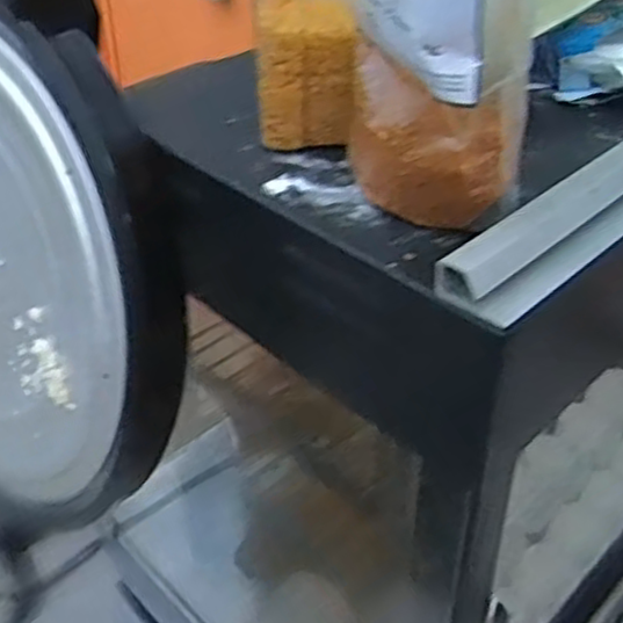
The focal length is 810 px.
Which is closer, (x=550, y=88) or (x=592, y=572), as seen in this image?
(x=550, y=88)

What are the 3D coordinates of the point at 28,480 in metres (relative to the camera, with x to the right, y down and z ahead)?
(-0.188, 0.111, 0.545)

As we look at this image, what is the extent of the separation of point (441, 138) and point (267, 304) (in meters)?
0.14

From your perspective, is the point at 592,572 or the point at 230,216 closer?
the point at 230,216

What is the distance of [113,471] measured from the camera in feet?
1.62

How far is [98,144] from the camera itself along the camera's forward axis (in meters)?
0.42

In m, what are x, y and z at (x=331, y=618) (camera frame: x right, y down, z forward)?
(0.021, 0.336, 0.922)

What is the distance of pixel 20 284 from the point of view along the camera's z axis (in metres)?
0.51

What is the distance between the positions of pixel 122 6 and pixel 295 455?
172.9 centimetres

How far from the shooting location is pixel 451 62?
307mm

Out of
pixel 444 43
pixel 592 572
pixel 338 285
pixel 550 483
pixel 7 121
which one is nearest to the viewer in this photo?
pixel 444 43

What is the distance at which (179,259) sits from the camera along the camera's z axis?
0.47 meters

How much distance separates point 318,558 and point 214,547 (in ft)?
0.41

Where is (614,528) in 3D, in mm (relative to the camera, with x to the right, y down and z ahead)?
(361, 256, 988)

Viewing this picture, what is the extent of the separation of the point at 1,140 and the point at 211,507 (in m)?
0.61

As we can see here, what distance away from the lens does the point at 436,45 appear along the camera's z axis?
1.011 feet

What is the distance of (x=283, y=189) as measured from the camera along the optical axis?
405 millimetres

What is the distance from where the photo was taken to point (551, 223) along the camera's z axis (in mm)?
348

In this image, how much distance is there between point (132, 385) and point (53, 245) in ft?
0.31

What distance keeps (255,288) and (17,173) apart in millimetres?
165

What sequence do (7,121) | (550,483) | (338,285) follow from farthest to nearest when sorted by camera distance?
(550,483) → (7,121) → (338,285)

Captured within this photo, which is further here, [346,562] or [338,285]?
[346,562]

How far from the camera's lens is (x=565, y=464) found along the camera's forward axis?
1.03m
